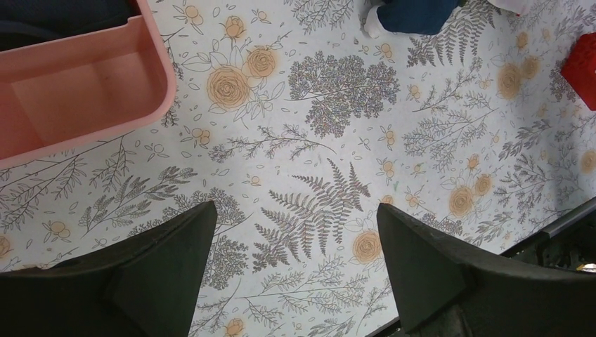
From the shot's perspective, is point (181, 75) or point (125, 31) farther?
point (181, 75)

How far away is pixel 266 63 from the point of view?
294mm

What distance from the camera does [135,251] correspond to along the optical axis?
3.26 inches

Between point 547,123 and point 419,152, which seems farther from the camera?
point 547,123

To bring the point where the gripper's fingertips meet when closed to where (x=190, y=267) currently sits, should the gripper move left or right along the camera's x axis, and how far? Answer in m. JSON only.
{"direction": "left", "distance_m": 0.039}

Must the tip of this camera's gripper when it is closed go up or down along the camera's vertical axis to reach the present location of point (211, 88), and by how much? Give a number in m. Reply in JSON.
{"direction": "up", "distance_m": 0.097}

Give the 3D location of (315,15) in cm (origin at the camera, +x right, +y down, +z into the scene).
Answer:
(1.6, -15.8, 30.3)

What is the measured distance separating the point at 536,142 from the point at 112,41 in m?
0.526

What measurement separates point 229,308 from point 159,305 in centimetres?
25.0

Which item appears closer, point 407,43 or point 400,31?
point 400,31

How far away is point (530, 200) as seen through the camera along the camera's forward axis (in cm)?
44.3

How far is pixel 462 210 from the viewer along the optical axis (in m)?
0.402

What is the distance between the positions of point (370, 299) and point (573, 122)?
1.332 ft

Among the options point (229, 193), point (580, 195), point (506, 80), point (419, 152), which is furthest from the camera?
point (580, 195)

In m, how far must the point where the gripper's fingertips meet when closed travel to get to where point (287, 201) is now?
0.172

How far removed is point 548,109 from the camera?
42.9 centimetres

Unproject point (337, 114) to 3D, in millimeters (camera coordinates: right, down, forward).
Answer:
(40, -61, 325)

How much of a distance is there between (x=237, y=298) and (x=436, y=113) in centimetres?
31.4

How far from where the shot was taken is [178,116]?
10.85 inches

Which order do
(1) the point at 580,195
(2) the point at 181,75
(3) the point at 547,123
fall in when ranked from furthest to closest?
(1) the point at 580,195
(3) the point at 547,123
(2) the point at 181,75

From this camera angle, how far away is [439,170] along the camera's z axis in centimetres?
38.1

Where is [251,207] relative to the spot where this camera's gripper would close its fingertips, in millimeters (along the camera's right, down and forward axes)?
(-47, 18, 160)

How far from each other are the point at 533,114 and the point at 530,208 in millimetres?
138

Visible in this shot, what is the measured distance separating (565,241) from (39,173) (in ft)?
2.224

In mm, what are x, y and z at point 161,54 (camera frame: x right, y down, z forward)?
(-88, -74, 190)

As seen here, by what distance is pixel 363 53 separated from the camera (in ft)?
1.068

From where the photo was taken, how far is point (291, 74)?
0.304m
